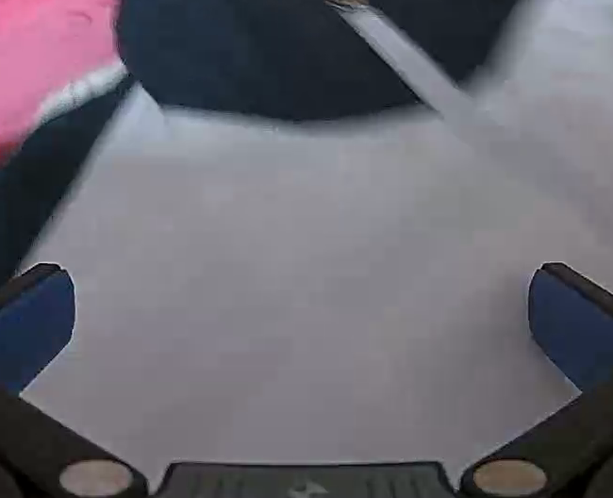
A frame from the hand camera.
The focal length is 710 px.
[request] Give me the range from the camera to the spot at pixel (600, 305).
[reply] 109 mm.
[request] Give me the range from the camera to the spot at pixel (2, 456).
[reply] 67 mm.
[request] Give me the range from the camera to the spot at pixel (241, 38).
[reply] 225 mm.
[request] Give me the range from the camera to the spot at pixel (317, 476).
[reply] 67 mm.
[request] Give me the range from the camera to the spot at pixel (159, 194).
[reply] 195 mm.
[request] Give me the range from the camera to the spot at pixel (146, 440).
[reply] 150 mm.
